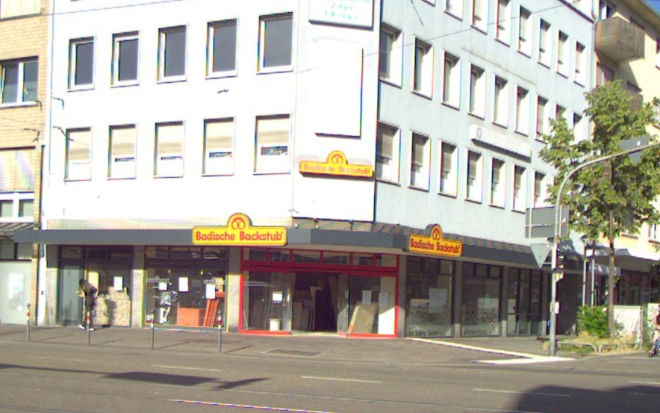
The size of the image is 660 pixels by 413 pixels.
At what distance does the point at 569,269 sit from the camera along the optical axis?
3559 cm

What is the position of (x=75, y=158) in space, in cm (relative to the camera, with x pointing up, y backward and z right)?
(165, -2524, -892)

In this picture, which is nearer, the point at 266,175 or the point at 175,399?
the point at 175,399

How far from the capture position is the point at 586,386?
1224cm

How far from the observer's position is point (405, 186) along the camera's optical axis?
83.2 ft

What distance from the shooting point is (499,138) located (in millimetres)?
30260

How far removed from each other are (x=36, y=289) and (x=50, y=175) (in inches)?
154

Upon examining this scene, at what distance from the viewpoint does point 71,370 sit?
428 inches

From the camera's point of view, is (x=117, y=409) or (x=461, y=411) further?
(x=461, y=411)

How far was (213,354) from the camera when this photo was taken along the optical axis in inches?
596

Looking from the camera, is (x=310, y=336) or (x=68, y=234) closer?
(x=310, y=336)

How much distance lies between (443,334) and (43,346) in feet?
44.4

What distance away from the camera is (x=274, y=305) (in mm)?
26978

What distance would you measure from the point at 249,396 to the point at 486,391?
362 centimetres

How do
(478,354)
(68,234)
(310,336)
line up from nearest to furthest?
(478,354) → (310,336) → (68,234)

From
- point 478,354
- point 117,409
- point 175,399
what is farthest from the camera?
point 478,354

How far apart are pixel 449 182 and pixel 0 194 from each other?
54.4 feet

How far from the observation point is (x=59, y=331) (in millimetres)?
19797

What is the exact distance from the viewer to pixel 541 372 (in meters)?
14.5

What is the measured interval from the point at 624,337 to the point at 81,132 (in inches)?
802

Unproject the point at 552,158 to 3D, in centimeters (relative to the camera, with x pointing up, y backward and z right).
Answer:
(159, -2848, 804)

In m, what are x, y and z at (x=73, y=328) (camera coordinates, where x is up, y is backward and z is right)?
(-3.40, -20.73, -7.53)

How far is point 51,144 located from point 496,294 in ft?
58.6
